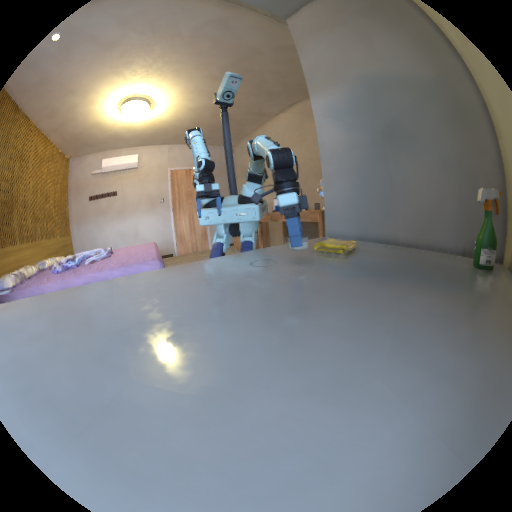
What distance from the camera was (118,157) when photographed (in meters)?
2.685

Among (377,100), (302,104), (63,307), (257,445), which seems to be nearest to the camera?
(257,445)

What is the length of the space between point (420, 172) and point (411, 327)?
632 millimetres

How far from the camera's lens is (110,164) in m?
2.610

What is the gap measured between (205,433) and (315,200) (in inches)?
109.12

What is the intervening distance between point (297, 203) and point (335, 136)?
59.6cm

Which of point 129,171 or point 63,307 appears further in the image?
point 129,171

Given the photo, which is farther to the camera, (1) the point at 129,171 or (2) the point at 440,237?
(1) the point at 129,171

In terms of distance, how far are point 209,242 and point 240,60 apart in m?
3.781

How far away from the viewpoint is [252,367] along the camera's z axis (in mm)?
145

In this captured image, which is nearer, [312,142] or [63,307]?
[63,307]

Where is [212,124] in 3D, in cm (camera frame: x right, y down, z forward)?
(-84.4, -255.1, 285.4)

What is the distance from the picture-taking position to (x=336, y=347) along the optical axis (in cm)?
15.6

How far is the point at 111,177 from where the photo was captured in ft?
9.268

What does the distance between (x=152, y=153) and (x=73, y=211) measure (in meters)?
2.216

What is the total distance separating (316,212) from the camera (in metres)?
1.884

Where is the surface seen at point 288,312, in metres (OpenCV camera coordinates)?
(0.044, 0.076, 0.237)

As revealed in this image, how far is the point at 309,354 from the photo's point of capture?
15.4 cm

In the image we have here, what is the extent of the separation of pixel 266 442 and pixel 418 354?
15.8 cm

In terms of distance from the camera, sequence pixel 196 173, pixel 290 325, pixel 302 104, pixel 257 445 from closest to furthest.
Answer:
pixel 257 445, pixel 290 325, pixel 196 173, pixel 302 104

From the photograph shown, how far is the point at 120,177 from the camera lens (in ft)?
9.658

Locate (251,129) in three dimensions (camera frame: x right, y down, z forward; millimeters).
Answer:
(-96, -2704, 3276)

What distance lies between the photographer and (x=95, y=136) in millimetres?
1895
